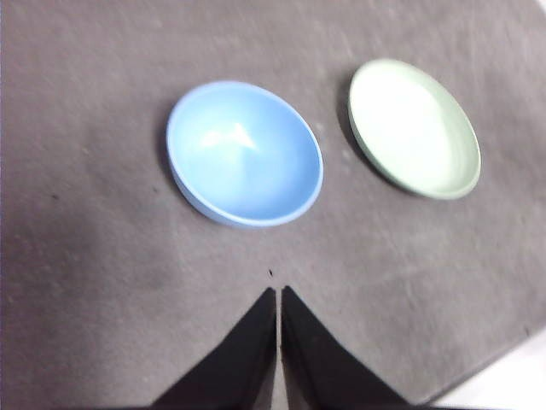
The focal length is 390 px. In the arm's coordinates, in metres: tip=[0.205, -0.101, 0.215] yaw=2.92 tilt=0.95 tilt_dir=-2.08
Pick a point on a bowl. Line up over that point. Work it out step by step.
Bowl: at (246, 155)
Spot straight below the gripper: (179, 378)
Gap right in the image ≈ 0.036 m
Gap up in the image ≈ 0.202 m
Image right, in the arm's axes = (cos(yaw), sin(yaw)) = (cos(2.92), sin(2.92)) = (-0.976, 0.220)
Image up, in the arm's axes = (-sin(yaw), cos(yaw)) = (-0.220, -0.976)
Move = gap right × image right + gap up × image up = 0.036 × (-0.976, 0.220) + 0.202 × (-0.220, -0.976) = (-0.080, -0.189) m
Target = tip + move = (0.205, -0.101) + (-0.080, -0.189) = (0.125, -0.290) m
Length of the move = √((-0.080)² + (-0.189)²) = 0.205 m
Already lined up (within 0.02 m)? 0.205 ≥ 0.02, so no
